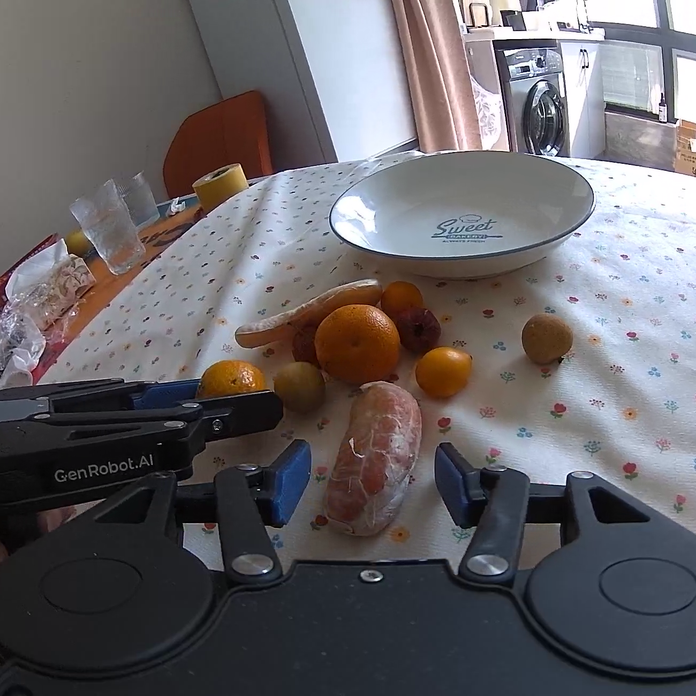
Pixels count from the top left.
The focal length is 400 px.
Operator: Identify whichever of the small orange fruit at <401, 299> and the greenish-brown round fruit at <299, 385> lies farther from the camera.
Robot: small orange fruit
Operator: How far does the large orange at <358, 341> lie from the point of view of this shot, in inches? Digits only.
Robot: 7.7
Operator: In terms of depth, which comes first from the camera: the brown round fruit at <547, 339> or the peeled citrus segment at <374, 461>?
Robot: peeled citrus segment
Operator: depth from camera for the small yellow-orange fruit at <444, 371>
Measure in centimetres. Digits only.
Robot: 18.9
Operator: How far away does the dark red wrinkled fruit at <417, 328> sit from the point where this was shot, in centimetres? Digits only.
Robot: 21.3
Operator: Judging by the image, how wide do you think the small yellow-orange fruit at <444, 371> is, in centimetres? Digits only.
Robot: 2.8
